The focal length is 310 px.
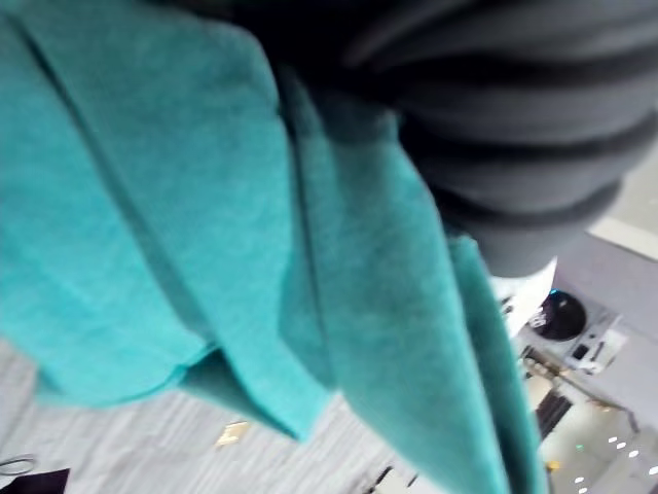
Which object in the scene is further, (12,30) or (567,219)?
(567,219)

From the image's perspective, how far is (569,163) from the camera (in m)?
0.053

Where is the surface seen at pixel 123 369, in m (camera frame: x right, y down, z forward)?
(-0.047, 0.025, 0.068)

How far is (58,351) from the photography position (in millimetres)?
61

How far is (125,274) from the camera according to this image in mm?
56

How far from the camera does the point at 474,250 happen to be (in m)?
0.063

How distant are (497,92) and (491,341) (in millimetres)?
45

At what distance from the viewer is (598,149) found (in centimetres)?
5.2

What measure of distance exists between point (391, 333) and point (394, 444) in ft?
0.096

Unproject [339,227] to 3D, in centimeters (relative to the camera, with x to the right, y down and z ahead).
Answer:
(0.0, -0.5, 5.7)

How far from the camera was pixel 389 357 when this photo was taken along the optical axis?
0.200 ft

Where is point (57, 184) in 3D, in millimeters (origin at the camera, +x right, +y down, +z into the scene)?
(-45, -11, 50)

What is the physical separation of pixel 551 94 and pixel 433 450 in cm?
6.5

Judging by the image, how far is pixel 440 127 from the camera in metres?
0.054

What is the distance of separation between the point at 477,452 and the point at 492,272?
39 mm

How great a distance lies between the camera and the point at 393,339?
0.059 m

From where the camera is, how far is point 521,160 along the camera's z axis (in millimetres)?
53

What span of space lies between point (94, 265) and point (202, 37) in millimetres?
42

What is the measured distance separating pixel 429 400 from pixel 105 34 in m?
0.080

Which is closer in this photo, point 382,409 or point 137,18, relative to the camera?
point 137,18
